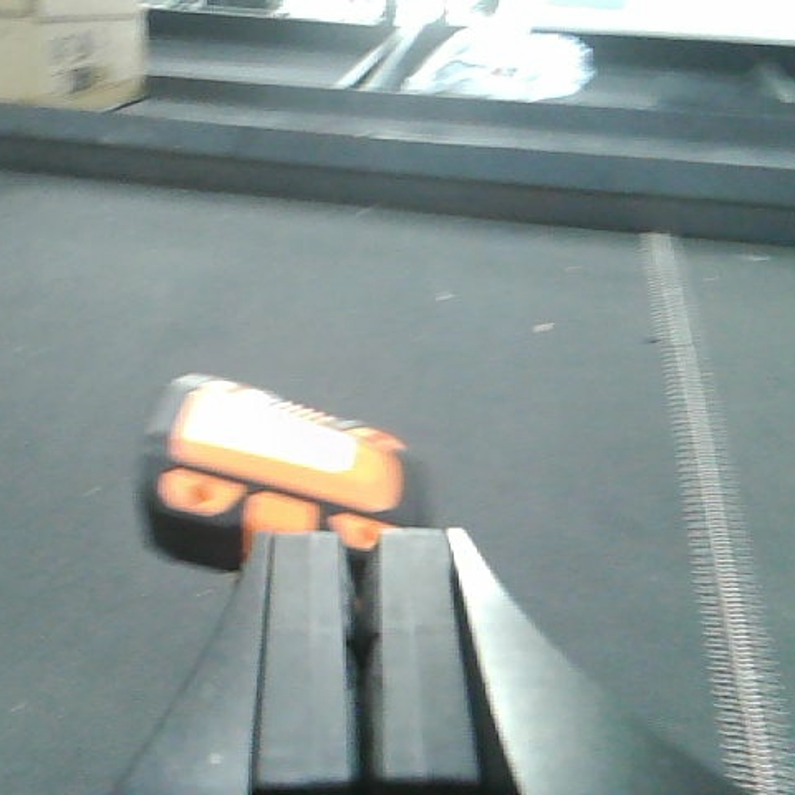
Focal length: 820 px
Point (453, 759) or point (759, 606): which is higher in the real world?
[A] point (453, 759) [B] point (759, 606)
[A]
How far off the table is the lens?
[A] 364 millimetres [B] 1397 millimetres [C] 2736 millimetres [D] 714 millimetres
[A]
